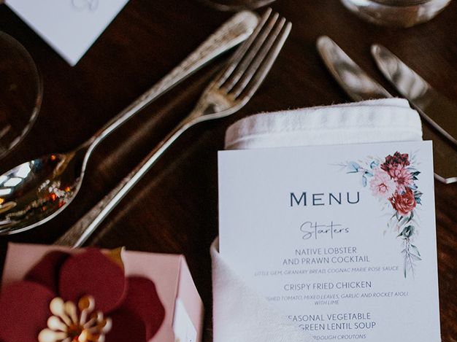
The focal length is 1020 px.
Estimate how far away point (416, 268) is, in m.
0.470
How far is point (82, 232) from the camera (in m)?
0.494
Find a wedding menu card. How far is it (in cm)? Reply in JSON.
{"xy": [341, 249], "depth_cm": 47.3}
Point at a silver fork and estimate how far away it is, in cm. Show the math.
Location: (206, 109)
Edge pixels: (59, 245), (291, 24)
Size in pixels = sqrt((291 - 59)^2 + (245 - 24)^2) = 320 px
True size: about 16.5 cm
Distance from the camera = focal length * true size / size in pixels = 1020 * 16.5 / 320 = 52.6 cm
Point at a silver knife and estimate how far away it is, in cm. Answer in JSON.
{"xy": [442, 150], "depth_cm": 50.4}
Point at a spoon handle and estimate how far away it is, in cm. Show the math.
Location: (185, 67)
Edge pixels: (86, 144), (255, 14)
Size in pixels = sqrt((255 - 86)^2 + (144 - 14)^2) = 213 px
True size: about 11.2 cm
Distance from the camera = focal length * true size / size in pixels = 1020 * 11.2 / 213 = 53.6 cm
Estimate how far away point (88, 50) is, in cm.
54.4
